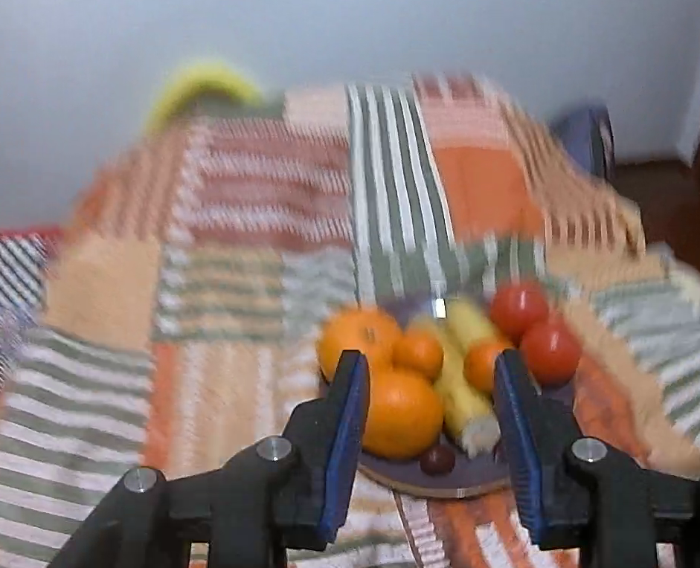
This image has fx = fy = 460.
how far behind the point at (98, 223), depth-wise, is the point at (692, 74)?

~1089 mm

Camera distance of the plate at (434, 485)?

~270 mm

Which is farther out, the point at (628, 103) or the point at (379, 240)?

the point at (628, 103)

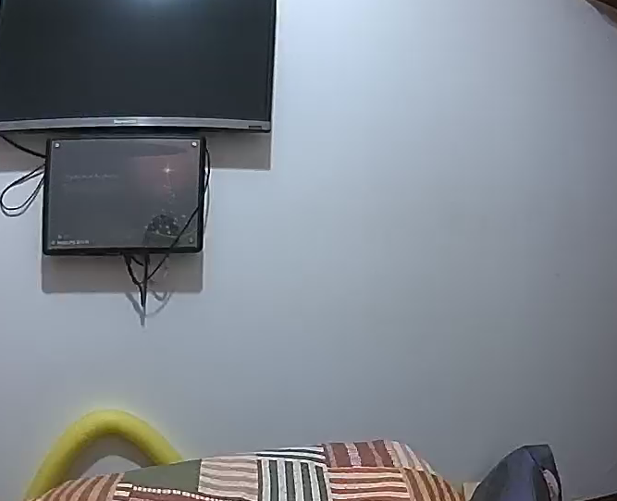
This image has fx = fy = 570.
Camera distance of the point at (501, 288)?

~1728 mm

Which is farther out, the point at (302, 176) or the point at (566, 76)?

the point at (566, 76)

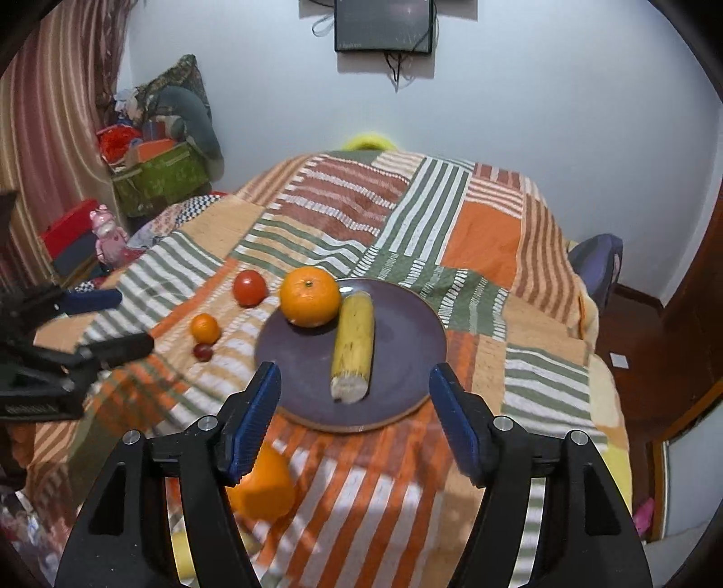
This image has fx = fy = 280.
Camera distance of the small mandarin at (204, 328)?

~283 mm

Which is farther out, the big orange at (310, 296) or the patchwork bed at (479, 244)?

the patchwork bed

